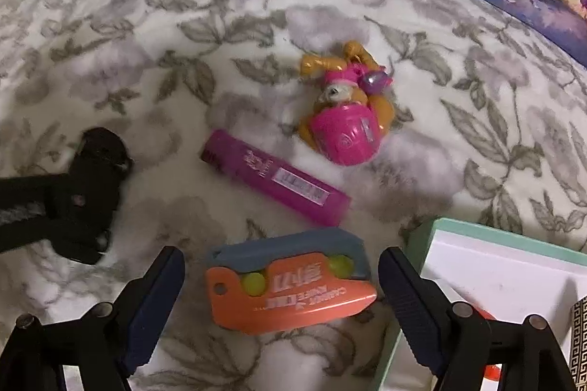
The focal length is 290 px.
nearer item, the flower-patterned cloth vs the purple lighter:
purple lighter
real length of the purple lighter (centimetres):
8
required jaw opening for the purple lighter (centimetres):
2
